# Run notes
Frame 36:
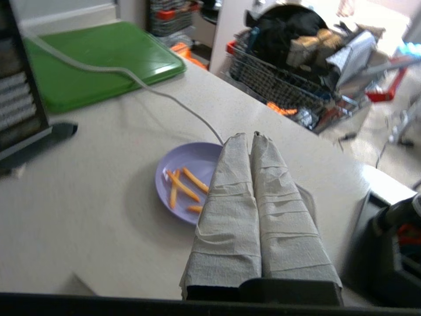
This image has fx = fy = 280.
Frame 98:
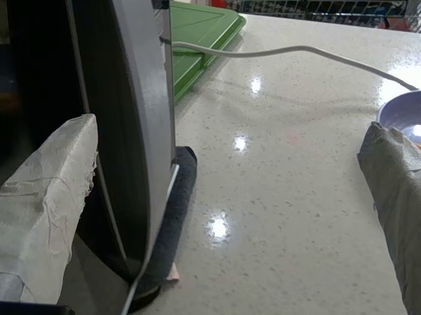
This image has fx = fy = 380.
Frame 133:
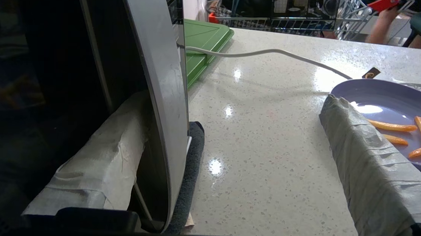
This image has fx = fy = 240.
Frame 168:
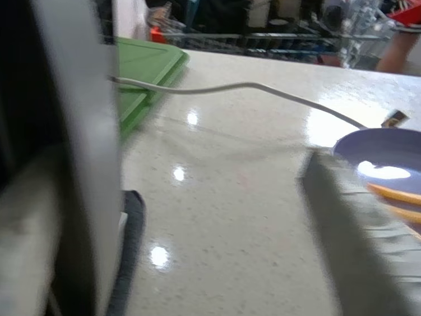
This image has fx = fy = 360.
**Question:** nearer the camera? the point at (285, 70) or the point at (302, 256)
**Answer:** the point at (302, 256)

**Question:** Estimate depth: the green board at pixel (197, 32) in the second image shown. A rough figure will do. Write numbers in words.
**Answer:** fifty-eight centimetres

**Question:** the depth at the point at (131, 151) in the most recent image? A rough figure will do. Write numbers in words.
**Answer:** forty-one centimetres

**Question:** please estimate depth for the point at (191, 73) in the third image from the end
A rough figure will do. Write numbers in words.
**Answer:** forty-nine centimetres

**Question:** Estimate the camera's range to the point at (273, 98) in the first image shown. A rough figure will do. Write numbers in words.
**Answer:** one hundred twenty-six centimetres

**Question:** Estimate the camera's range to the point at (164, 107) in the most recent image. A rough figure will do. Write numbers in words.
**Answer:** fifty centimetres

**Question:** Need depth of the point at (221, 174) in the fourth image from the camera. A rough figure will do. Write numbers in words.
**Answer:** forty centimetres

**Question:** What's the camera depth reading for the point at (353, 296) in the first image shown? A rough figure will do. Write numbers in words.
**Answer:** forty-six centimetres

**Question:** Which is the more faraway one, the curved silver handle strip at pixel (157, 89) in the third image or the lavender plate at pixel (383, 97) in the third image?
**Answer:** the lavender plate

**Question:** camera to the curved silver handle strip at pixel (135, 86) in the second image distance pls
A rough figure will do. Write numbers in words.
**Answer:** fourteen centimetres

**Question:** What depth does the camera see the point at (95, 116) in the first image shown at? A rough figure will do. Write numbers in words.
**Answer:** sixty-two centimetres

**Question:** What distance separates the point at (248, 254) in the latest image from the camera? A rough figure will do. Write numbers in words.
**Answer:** thirty-one centimetres

